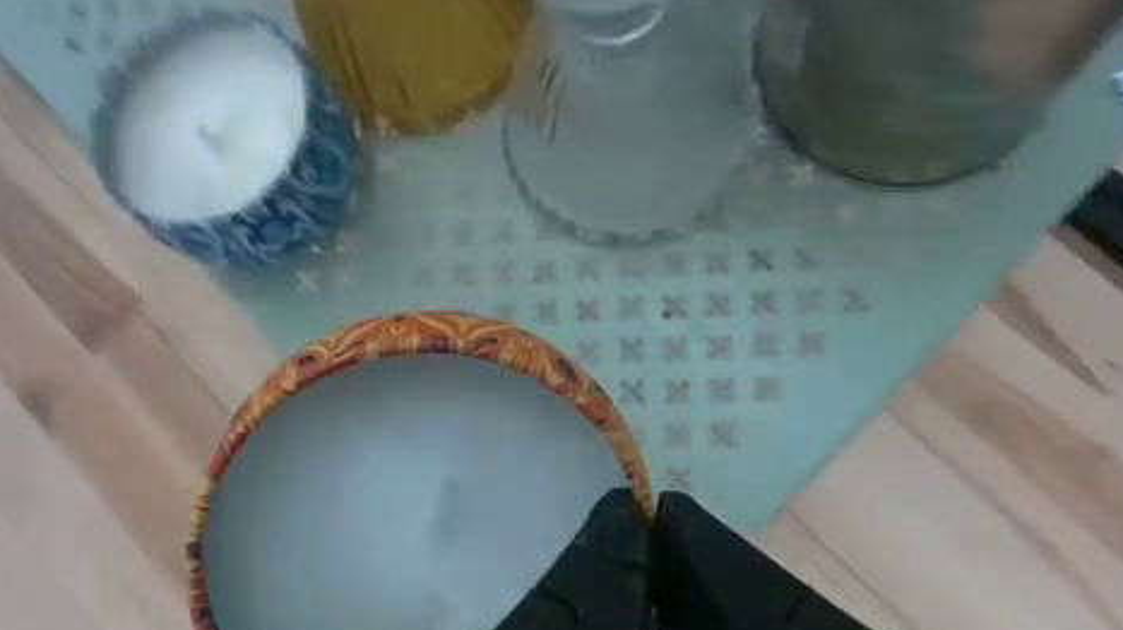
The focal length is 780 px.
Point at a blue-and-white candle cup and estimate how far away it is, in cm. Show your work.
Pixel: (224, 126)
Opposite edges: (135, 50), (326, 240)
Span in pixels = √((326 - 135)² + (240 - 50)²) = 269 px
Actual span ≈ 6.7 cm
Depth = focal length · actual span / span in pixels = 780 · 6.7 / 269 = 19.4 cm
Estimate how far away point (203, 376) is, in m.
0.388
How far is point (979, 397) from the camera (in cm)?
33.5
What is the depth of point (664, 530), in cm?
9.2
